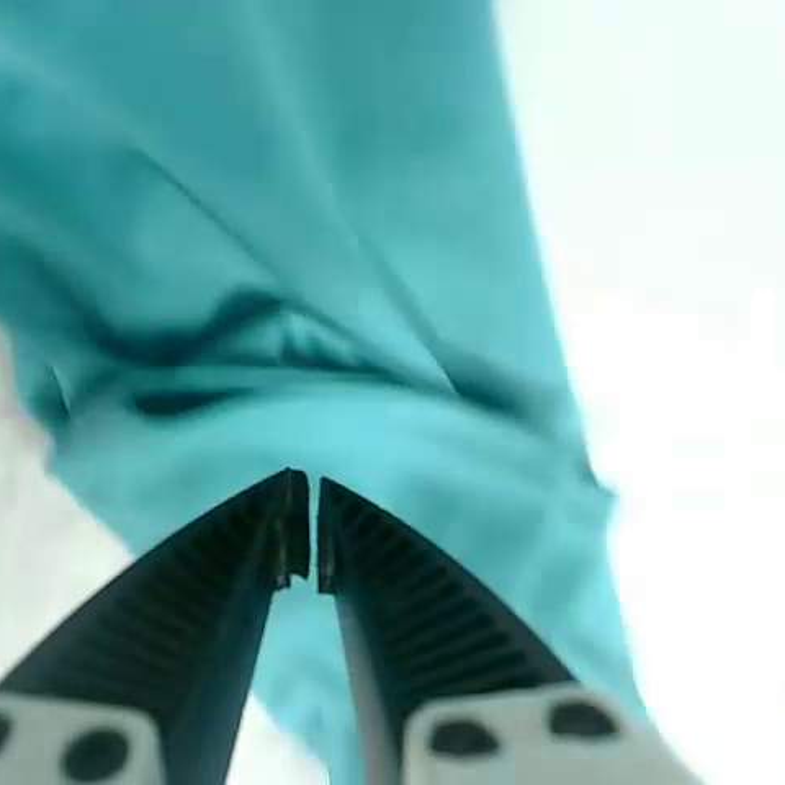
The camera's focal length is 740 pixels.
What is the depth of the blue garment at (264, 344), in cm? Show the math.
Actual span ≈ 13.8 cm
Opposite edges: (26, 403), (542, 277)
Apparent span = √((542 - 26)² + (403 - 277)²) = 531 px
Distance from the camera = focal length × actual span / apparent span = 740 × 13.8 / 531 = 19.2 cm
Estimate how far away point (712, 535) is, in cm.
22.8
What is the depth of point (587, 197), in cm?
20.1
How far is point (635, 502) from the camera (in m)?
0.221
